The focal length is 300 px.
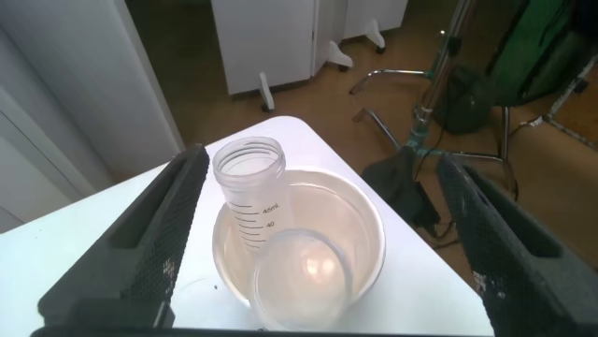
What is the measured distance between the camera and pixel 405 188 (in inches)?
35.94

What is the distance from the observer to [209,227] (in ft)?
0.764

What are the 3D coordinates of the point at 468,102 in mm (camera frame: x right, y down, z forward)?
(676, -272, 1185)

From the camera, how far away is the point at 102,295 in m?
0.064

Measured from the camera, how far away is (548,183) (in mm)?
1143

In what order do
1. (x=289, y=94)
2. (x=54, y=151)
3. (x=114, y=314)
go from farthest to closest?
(x=289, y=94)
(x=54, y=151)
(x=114, y=314)

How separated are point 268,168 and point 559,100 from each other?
1.651 meters

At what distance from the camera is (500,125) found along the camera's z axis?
51.68 inches

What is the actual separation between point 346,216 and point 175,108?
141.2 centimetres

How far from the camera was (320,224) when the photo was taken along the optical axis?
14.5 cm

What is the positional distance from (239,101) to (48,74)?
765 millimetres

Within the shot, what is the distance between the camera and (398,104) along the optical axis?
4.592ft

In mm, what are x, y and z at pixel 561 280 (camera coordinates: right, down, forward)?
(61, 25, 69)

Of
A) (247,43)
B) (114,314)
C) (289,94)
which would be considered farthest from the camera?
(289,94)

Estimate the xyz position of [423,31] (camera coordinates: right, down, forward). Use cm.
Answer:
(76.8, -84.6, 181.8)

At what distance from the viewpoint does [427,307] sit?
0.651 feet

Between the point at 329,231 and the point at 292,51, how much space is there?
1293 millimetres

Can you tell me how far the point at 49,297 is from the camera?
64mm

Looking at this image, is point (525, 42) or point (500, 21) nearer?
point (525, 42)

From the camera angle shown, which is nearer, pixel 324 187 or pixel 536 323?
pixel 536 323

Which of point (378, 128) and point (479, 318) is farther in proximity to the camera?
point (378, 128)

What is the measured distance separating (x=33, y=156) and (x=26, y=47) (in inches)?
10.69

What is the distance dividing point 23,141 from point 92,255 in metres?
0.747
